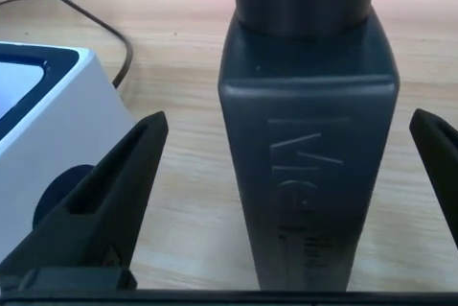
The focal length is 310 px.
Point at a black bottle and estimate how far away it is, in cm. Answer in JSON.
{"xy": [309, 83], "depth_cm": 5.4}
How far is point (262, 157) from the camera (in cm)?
6.6
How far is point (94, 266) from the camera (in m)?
0.068
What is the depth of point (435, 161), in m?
0.104
